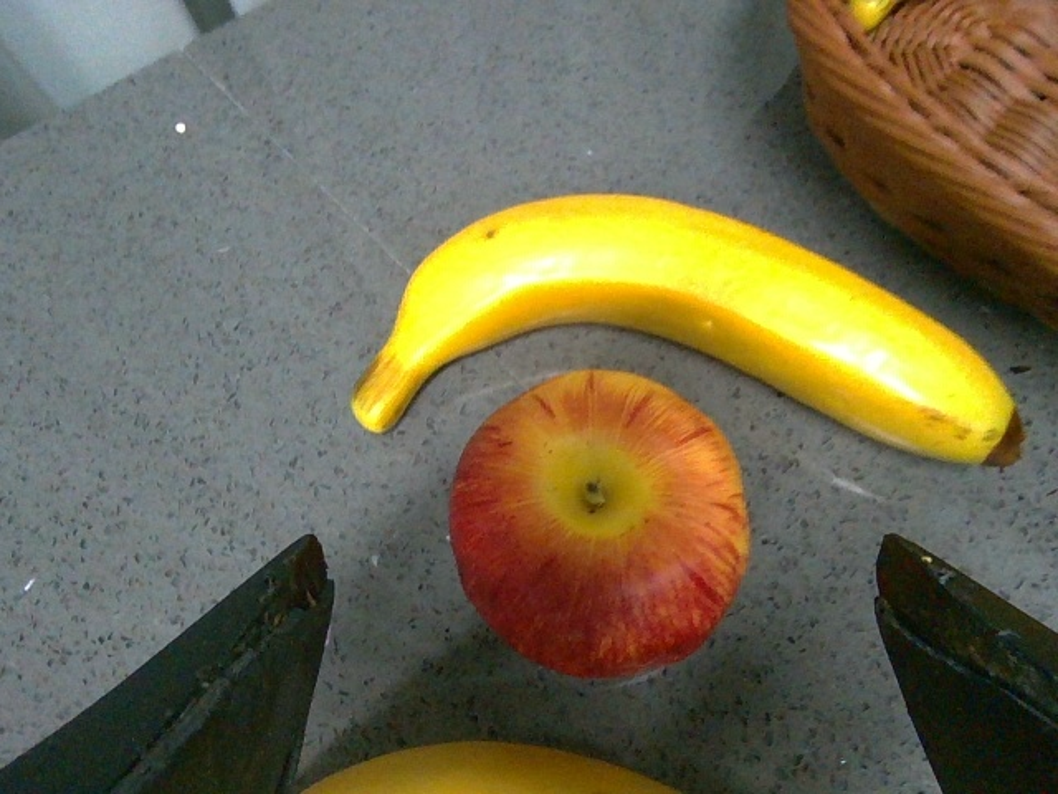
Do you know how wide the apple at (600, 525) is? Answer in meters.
0.062 meters.

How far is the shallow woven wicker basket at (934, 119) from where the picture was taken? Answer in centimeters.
17.7 centimeters.

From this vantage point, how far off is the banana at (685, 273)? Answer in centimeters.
19.4 centimeters.

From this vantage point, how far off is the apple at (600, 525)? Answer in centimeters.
13.4 centimeters.

